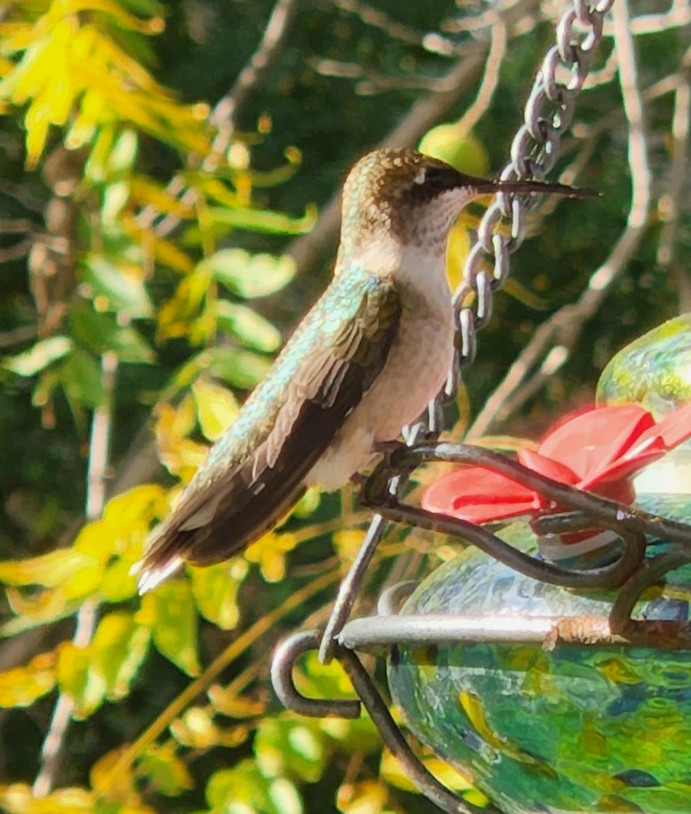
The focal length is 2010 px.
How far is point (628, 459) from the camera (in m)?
0.23
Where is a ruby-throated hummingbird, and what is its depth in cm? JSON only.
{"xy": [337, 363], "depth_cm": 26.0}
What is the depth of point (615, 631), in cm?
21.6
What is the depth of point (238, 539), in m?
0.25
